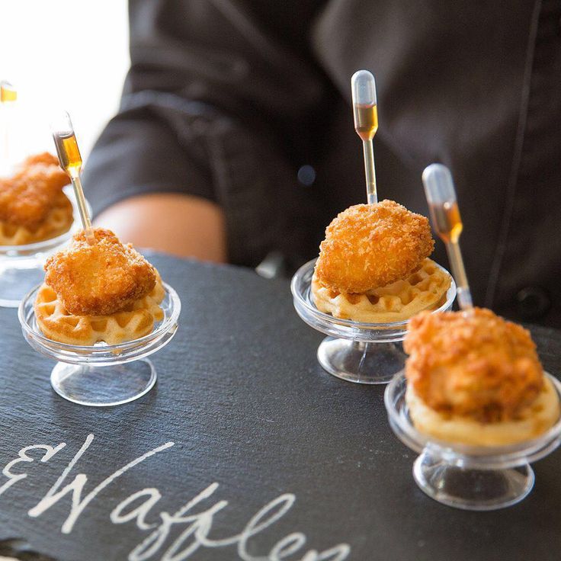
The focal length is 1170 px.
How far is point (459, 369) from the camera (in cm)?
40.0
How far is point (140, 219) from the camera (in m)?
0.658
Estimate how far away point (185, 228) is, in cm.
66.4
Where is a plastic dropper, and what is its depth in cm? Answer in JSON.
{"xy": [447, 223], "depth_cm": 41.3}
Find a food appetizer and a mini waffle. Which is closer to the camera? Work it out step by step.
Food appetizer: pixel (377, 265), depth ≈ 47.2 cm
Mini waffle: pixel (486, 431), depth ≈ 40.0 cm
Compare the depths: 40.0 < 47.2
Closer to the camera: mini waffle
